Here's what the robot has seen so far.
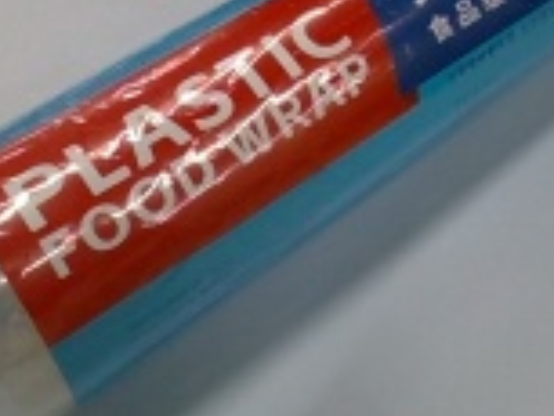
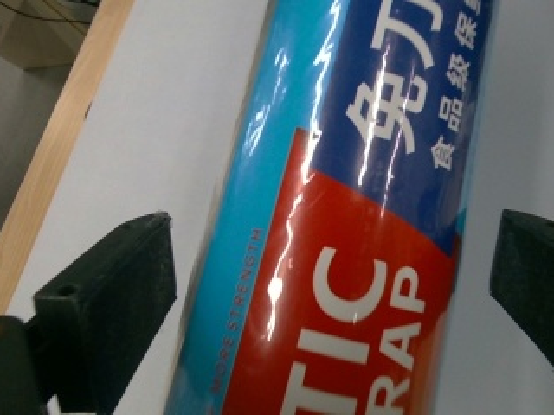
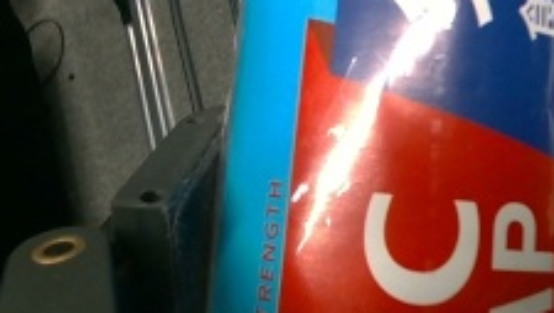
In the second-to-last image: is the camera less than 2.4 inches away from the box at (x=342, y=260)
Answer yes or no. No
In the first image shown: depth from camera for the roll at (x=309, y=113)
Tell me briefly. The camera is 6.7 inches from the roll at (x=309, y=113).
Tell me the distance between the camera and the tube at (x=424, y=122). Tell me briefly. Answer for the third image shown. The depth is 2.4 inches.
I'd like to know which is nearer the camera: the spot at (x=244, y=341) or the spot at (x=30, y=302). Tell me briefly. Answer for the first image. The nearer one is the spot at (x=30, y=302).
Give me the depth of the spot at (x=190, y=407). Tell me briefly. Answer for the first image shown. 7.0 inches.
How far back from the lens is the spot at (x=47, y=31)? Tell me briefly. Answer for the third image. Approximately 55.6 inches.
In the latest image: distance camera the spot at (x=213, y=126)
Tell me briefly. Somewhere near 3.7 inches.
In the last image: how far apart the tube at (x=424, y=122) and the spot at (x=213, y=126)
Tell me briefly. About 1.7 inches apart.
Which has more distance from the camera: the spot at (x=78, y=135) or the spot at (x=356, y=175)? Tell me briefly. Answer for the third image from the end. The spot at (x=356, y=175) is the more distant one.
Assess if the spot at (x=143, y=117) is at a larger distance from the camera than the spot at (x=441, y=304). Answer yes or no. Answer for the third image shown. Yes
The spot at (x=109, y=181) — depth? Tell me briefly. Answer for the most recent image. It's about 50.2 inches away.
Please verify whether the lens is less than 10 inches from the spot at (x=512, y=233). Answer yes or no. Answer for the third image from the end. Yes
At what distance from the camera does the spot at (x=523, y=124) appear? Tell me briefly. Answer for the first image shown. 8.9 inches, roughly.
